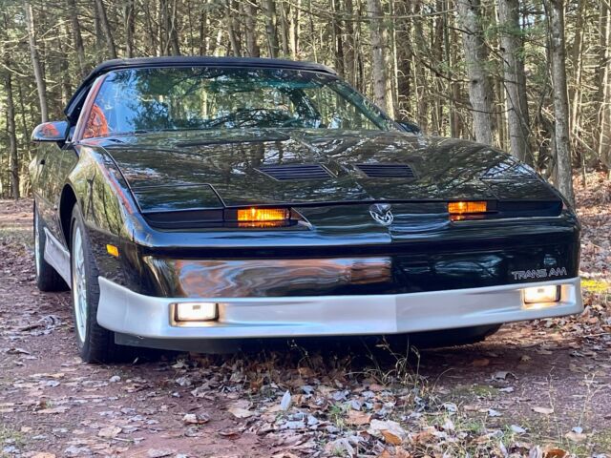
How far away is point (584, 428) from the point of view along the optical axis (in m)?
2.63

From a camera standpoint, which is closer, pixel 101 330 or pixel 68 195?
pixel 101 330

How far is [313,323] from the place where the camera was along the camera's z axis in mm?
2912

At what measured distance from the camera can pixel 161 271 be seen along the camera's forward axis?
2.90 m

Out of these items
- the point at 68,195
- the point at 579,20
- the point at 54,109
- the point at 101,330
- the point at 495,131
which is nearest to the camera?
the point at 101,330

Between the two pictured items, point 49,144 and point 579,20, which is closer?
point 49,144

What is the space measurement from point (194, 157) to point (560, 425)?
2053 millimetres

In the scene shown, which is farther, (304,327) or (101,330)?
(101,330)

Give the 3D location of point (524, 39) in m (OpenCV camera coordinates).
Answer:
(3.06, -2.65, 9.71)

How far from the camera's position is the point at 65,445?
105 inches

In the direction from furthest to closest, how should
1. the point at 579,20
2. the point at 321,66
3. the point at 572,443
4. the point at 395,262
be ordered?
the point at 579,20 → the point at 321,66 → the point at 395,262 → the point at 572,443

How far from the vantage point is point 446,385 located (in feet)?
10.6

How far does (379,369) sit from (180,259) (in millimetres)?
1137

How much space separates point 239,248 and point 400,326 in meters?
0.76

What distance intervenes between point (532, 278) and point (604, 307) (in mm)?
1861

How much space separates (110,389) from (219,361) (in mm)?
614

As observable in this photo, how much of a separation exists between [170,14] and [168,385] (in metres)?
14.6

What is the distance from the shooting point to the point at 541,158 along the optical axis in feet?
41.6

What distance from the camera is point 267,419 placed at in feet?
9.37

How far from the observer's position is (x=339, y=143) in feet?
12.7

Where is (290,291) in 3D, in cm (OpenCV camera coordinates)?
(-6, 26, 292)

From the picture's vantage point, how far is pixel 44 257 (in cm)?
564

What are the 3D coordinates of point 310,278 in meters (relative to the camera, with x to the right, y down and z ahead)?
(0.02, 0.21, 2.92)
